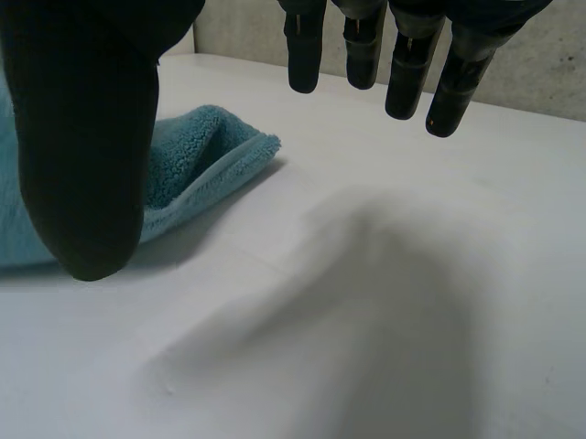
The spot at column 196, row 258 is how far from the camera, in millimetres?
214mm
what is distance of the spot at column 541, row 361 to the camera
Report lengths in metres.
0.164m
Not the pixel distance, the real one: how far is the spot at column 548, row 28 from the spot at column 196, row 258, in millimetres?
575mm
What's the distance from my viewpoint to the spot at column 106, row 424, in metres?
0.134m
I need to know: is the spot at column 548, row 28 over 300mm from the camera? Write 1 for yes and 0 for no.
1
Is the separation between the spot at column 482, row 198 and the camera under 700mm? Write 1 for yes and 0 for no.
1
